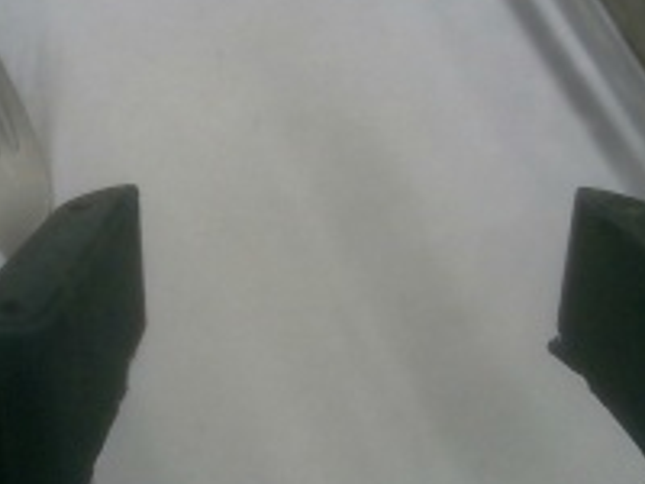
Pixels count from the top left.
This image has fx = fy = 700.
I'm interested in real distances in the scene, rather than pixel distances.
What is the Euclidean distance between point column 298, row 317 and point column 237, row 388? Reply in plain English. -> I get 0.9 in.
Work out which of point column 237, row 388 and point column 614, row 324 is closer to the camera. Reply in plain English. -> It looks like point column 614, row 324 is nearer.
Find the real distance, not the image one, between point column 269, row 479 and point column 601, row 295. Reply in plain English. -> Roughly 4.5 in.
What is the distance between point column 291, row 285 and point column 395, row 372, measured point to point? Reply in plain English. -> Roughly 1.4 in in a straight line.
